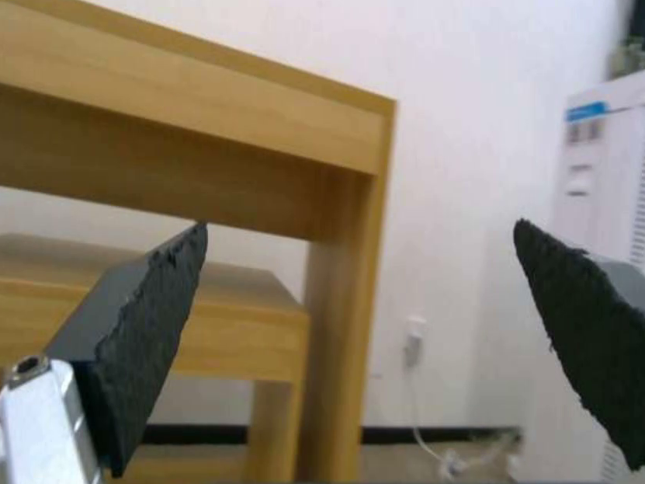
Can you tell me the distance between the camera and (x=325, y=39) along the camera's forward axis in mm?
1238

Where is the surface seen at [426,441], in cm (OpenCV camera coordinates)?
(41.5, 59.6, 149.6)

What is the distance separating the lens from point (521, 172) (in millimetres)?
1502

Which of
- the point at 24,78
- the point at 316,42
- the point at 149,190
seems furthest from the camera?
the point at 316,42

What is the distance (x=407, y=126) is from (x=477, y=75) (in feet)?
1.08

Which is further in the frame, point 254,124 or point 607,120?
point 607,120

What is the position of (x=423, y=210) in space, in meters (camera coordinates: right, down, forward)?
(0.376, -0.090, 1.399)

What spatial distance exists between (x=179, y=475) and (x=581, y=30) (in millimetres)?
1882

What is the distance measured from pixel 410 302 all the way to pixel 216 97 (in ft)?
3.47

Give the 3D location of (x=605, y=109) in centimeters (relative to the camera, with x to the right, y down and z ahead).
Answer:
(78.5, -27.5, 101.7)

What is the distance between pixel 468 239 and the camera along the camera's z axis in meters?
1.46

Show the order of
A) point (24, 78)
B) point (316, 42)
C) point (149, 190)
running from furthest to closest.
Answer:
point (316, 42) > point (149, 190) > point (24, 78)

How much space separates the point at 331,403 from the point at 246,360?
17.1 centimetres

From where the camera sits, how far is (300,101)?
56.9cm

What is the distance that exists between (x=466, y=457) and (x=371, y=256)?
114.0 centimetres

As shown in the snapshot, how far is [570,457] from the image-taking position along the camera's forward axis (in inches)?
38.97

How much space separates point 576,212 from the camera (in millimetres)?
1060

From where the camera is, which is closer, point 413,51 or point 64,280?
point 64,280

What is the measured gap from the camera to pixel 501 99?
4.743ft

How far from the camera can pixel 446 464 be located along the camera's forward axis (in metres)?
1.38

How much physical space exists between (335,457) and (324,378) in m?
0.11

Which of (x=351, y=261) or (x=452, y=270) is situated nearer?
(x=351, y=261)

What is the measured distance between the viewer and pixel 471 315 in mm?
1502
